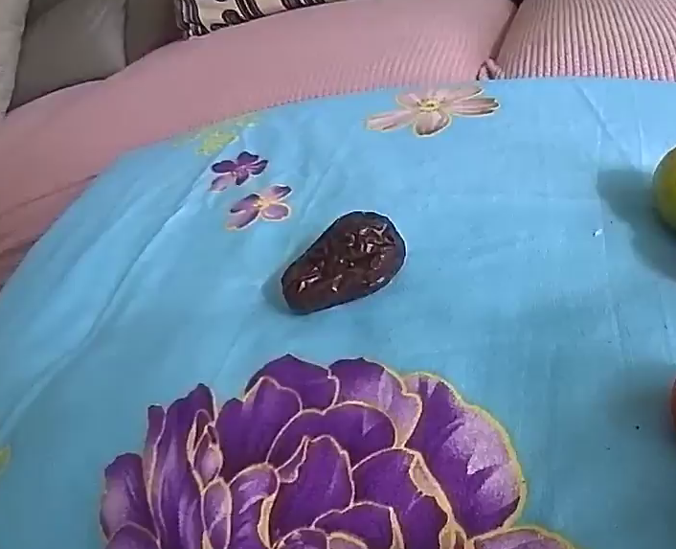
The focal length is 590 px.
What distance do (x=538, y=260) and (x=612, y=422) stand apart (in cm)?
9.1

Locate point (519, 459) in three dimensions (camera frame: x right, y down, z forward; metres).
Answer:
(0.054, 0.055, 0.163)

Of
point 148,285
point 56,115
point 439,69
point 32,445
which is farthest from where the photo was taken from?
point 56,115

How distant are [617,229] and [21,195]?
2.309ft

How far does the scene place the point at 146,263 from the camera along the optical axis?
1.059 feet

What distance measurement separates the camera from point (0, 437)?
0.24 metres

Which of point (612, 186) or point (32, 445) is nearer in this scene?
point (32, 445)

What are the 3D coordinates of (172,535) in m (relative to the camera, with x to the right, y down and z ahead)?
(-0.059, 0.081, 0.176)

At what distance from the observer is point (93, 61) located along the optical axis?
3.782ft

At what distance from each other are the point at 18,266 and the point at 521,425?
36.3 cm

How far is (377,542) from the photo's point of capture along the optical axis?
15.7 centimetres

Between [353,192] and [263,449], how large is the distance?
168 mm

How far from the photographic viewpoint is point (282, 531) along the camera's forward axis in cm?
16.8

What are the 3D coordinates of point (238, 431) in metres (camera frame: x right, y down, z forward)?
(-0.037, 0.054, 0.204)

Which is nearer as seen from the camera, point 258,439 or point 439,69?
point 258,439

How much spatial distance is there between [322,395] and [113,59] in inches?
46.77

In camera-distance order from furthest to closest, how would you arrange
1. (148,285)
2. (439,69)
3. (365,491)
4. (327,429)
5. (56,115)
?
(56,115) > (439,69) > (148,285) > (327,429) > (365,491)

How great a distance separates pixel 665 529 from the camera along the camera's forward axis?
5.13 inches

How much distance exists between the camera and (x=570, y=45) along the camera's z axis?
0.48m

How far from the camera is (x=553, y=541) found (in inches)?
5.51

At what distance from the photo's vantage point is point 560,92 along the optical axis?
1.211ft

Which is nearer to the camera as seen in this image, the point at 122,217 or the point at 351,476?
the point at 351,476

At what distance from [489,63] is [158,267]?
0.40 meters
